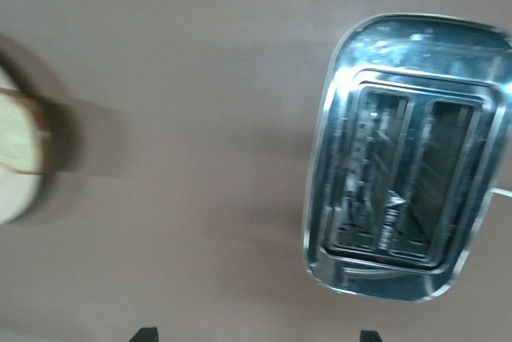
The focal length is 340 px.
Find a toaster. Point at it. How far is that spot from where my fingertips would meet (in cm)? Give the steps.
Where the fingertips would meet: at (262, 338), depth ≈ 16.4 cm
Toaster: at (415, 159), depth ≈ 28.7 cm
Forward = object depth − fingertip depth = 28.7 − 16.4 = 12.3 cm
Right of the fingertips ≈ 12.1 cm
Down from the fingertips ≈ -10.5 cm
Total distance = √(forward² + right² + down²) = √(12.3² + 12.1² + (-10.5)²) = 20.2 cm
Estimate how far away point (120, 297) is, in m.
0.611
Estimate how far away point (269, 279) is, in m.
0.558
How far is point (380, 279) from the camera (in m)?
0.331
